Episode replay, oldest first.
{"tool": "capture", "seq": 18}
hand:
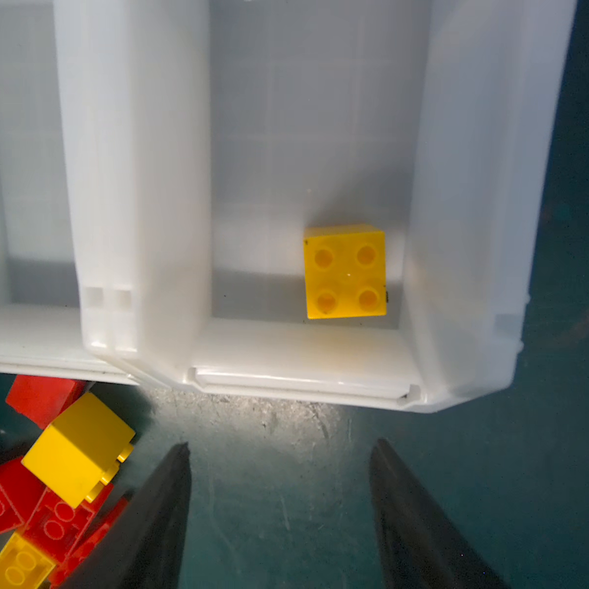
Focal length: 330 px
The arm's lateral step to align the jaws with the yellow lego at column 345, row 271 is 0.031 m right.
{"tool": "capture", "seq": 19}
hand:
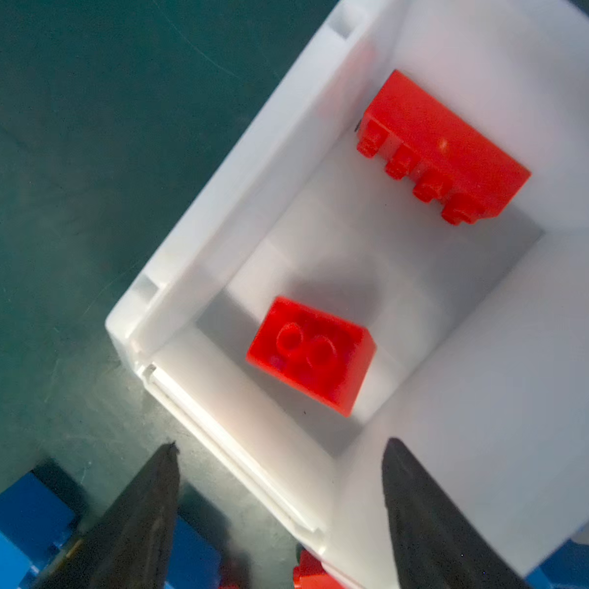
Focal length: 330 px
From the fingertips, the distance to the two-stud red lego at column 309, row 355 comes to 0.046 m.
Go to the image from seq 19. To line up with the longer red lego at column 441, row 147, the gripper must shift right.
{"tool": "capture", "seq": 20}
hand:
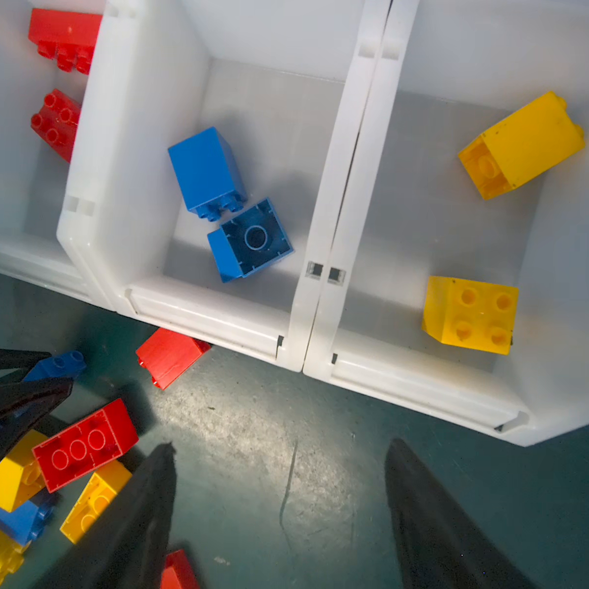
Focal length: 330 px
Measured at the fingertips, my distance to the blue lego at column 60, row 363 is 0.194 m.
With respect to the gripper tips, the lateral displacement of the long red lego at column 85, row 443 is 0.127 m left.
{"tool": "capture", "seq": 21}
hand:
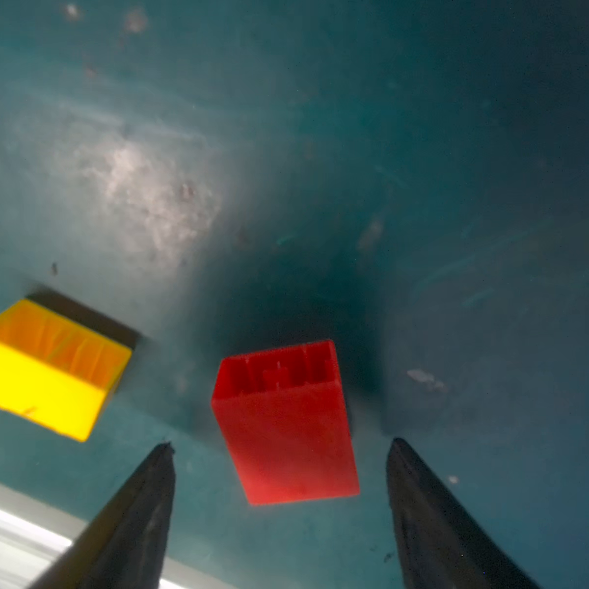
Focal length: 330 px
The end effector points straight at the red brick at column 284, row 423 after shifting 0.004 m right and 0.019 m up.
